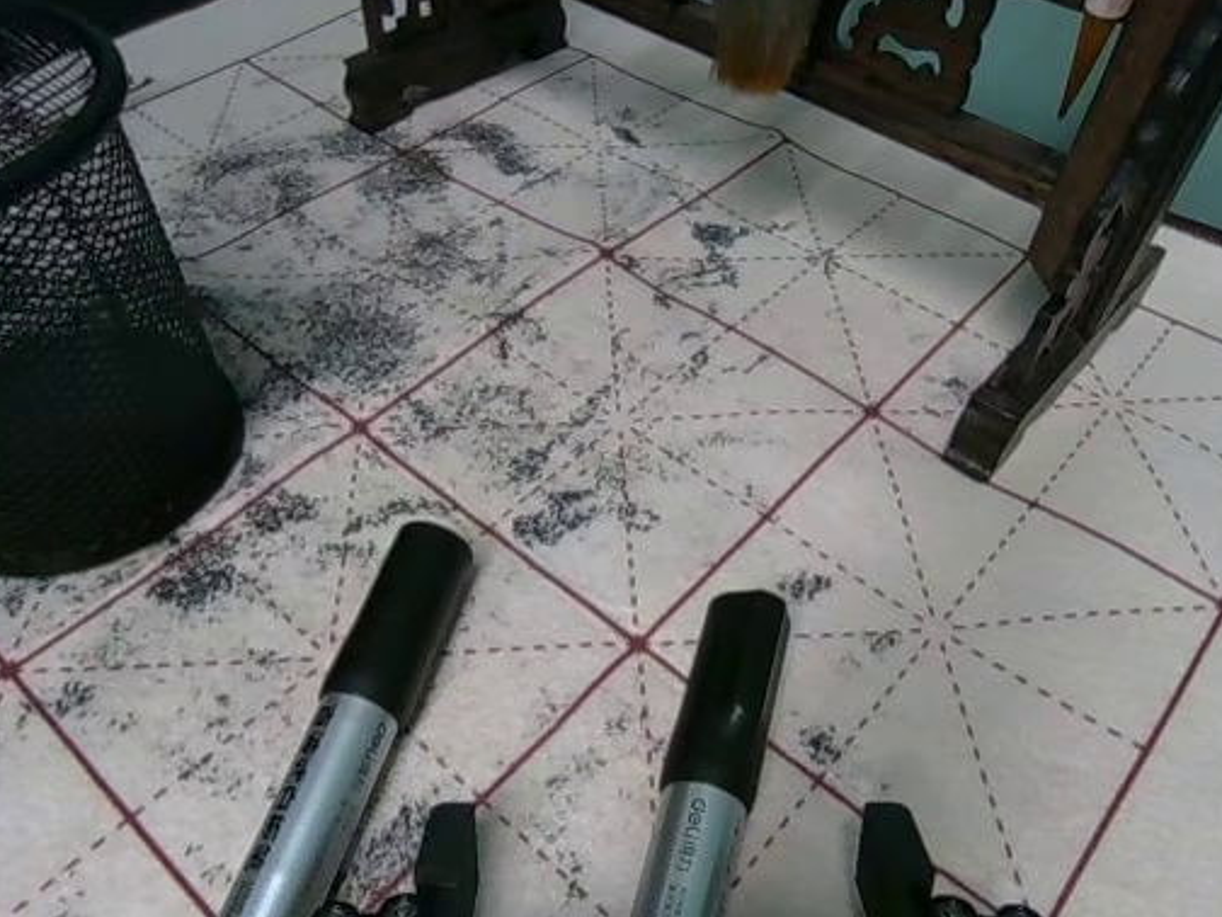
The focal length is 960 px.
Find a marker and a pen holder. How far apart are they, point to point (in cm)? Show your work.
Marker: pixel (706, 728), depth ≈ 18.8 cm
Pen holder: pixel (23, 314), depth ≈ 18.2 cm
Difference across the image ≈ 15.4 cm
Depth difference = 18.8 − 18.2 = 0.6 cm
Straight-line distance = √(difference across the image² + depth difference²) = √(15.4² + 0.6²) = 15.4 cm
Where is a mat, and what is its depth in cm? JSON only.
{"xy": [1019, 554], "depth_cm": 23.8}
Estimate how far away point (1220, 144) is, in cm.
31.6
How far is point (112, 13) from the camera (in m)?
0.412
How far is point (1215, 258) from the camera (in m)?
0.316
